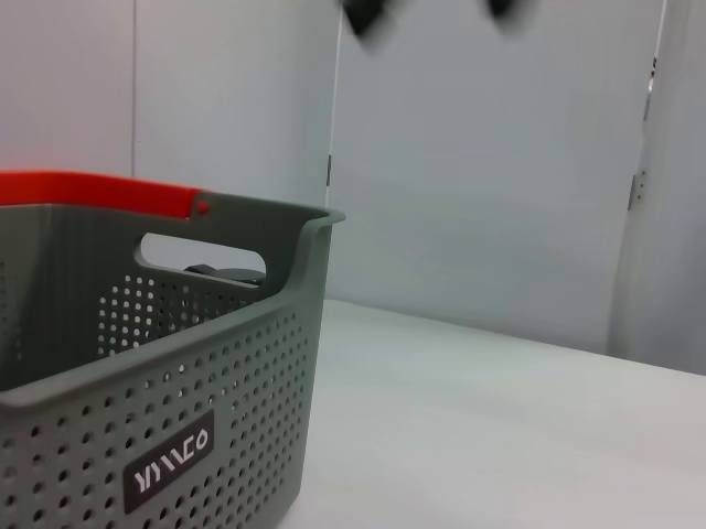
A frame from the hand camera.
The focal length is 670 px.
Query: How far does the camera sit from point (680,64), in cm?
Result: About 78.2 cm.
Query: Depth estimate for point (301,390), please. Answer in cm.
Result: About 40.8 cm.
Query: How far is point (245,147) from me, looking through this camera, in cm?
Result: About 75.1 cm.
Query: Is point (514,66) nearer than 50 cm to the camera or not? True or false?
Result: False.
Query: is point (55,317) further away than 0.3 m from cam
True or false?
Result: True.
